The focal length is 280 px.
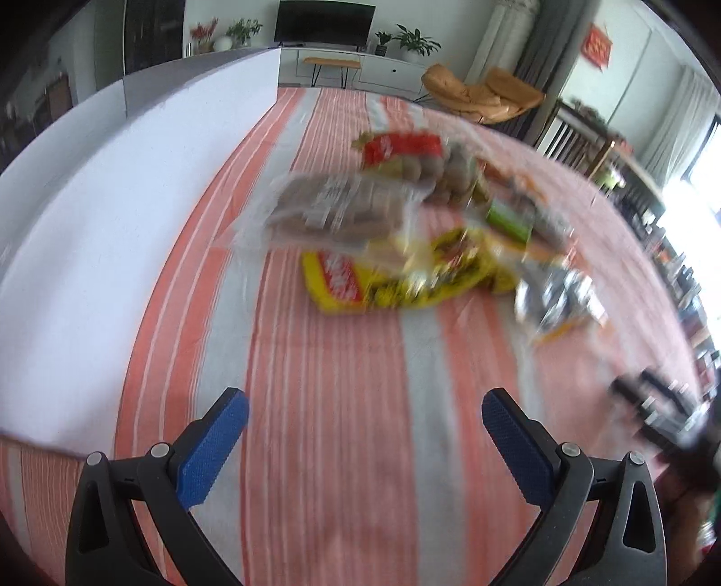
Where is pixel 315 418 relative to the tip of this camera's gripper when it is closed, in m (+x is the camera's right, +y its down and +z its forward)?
(-0.026, 0.023, 0.009)

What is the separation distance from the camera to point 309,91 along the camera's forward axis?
1.338 feet

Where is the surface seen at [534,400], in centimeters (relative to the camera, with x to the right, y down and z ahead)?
(12.5, 6.6, 16.9)

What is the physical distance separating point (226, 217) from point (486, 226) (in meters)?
0.249

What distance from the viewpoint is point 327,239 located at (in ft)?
0.606

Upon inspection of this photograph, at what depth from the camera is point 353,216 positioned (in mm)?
182

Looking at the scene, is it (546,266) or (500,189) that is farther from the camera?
(500,189)

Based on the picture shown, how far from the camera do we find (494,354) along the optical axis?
182 millimetres

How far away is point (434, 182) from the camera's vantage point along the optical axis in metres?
0.224

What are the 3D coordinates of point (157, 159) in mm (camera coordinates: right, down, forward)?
(-118, -85, 106)

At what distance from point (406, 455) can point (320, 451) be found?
4.7 cm

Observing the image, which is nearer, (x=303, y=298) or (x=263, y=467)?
(x=263, y=467)

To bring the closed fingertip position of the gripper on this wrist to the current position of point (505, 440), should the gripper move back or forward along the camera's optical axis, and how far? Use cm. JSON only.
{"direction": "back", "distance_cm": 4.7}

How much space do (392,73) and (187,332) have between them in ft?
8.777

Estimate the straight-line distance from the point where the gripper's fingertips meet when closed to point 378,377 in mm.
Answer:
29

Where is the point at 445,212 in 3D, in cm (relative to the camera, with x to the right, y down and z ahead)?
(8.1, -9.8, 25.7)

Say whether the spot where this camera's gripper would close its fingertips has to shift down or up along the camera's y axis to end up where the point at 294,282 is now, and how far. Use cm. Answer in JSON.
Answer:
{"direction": "up", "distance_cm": 5.4}

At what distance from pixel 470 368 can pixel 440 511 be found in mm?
95

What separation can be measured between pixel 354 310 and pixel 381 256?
0.127 ft

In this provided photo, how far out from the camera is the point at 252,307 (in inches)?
6.51

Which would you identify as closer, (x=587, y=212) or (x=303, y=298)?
(x=303, y=298)

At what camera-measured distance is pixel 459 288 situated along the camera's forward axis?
0.183 m

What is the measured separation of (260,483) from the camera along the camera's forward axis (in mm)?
114

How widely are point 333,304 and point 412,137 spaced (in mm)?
186

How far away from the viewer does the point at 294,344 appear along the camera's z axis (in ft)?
0.521

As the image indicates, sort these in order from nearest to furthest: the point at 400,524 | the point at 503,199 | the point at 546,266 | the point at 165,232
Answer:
the point at 400,524 → the point at 165,232 → the point at 546,266 → the point at 503,199

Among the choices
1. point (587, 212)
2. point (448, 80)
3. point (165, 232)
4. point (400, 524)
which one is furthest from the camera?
point (448, 80)
